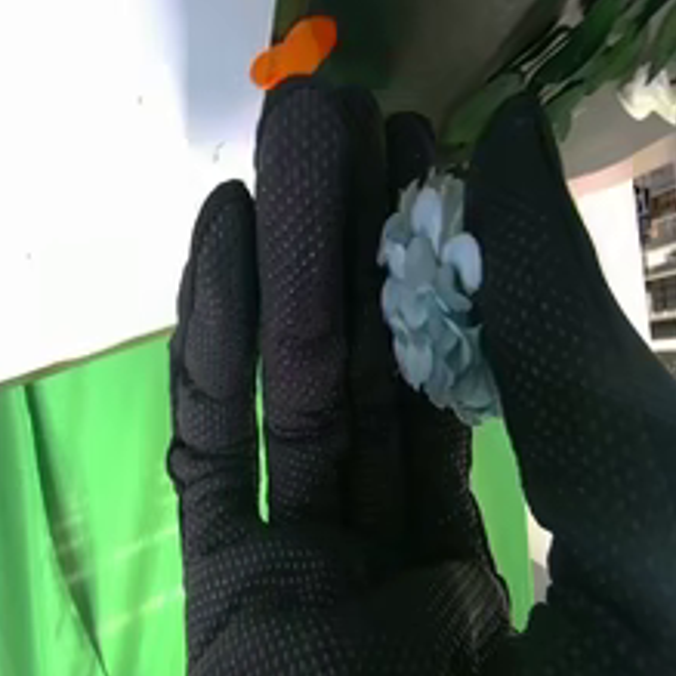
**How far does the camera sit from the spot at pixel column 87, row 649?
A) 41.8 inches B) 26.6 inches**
A)

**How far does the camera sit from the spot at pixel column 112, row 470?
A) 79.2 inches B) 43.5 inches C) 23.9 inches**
B)

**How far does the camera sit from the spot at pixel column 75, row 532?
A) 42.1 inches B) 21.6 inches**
A)

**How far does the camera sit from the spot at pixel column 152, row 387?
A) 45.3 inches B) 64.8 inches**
A)

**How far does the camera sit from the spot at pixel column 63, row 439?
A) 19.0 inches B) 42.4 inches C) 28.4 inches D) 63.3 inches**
B)

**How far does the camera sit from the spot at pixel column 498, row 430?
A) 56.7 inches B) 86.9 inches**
A)

